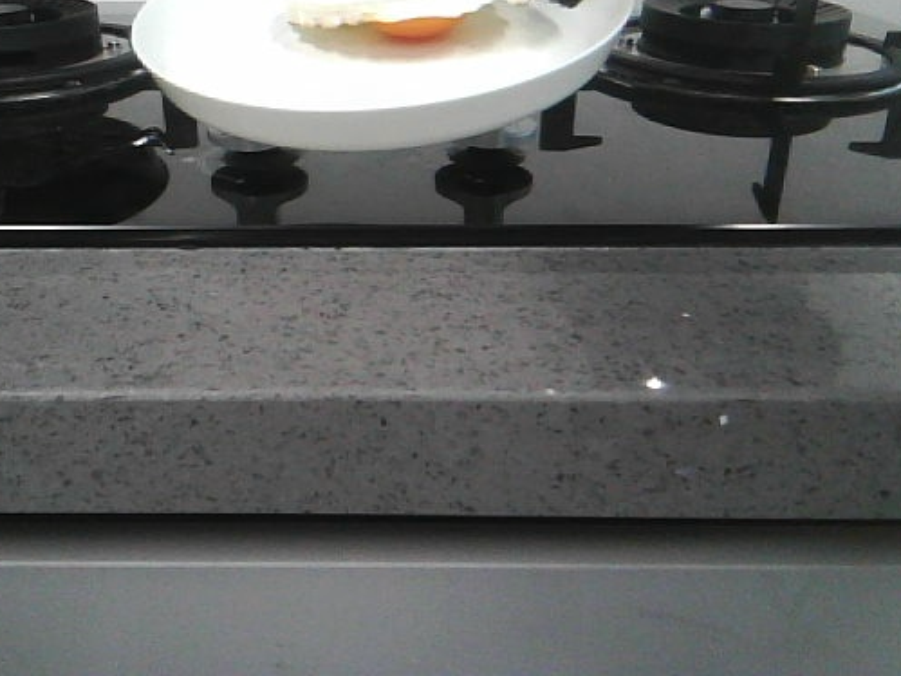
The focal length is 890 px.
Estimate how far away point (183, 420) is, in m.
0.24
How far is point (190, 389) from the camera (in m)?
0.23
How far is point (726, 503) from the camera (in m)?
0.24
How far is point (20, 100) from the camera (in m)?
0.46
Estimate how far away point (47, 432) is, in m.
0.24
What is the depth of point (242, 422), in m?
0.24
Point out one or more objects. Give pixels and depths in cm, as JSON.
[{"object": "white round plate", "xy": [213, 22], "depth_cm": 37.6}, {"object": "fried egg", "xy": [407, 2], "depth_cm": 30.4}, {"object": "black glass gas stove", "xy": [744, 116], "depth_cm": 44.4}]
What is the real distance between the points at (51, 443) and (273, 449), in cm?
6.0
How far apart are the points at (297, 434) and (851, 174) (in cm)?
77.8
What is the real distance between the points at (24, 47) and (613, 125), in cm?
54.0
